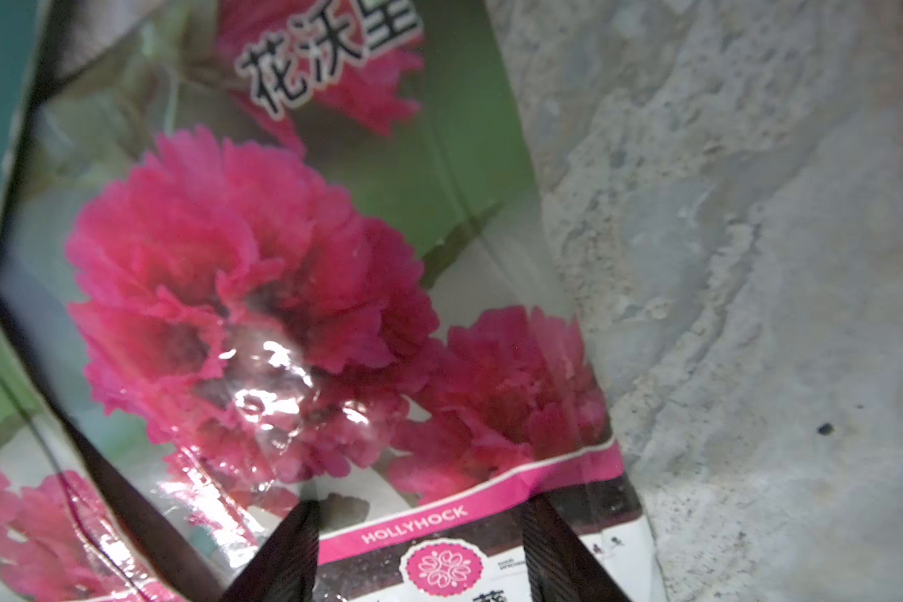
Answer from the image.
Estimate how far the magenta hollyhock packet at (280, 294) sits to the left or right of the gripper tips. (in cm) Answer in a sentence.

For the fingers to line up with the magenta hollyhock packet at (280, 294), the hand should shift 2.7cm left.

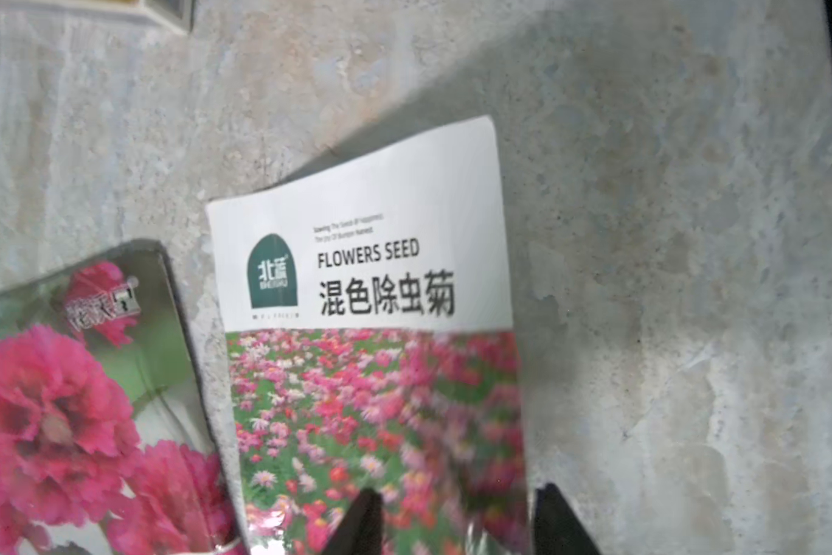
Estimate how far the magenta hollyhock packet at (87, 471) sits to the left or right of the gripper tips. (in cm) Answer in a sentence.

For the fingers to line up with the magenta hollyhock packet at (87, 471), the hand should shift 13.8cm left.

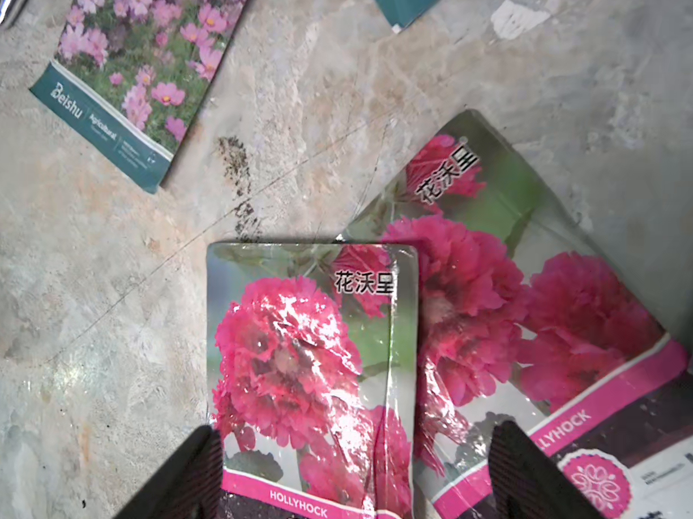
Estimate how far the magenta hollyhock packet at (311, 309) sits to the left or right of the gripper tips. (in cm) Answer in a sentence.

For the fingers to line up with the magenta hollyhock packet at (311, 309), the hand should shift 1.7cm left.

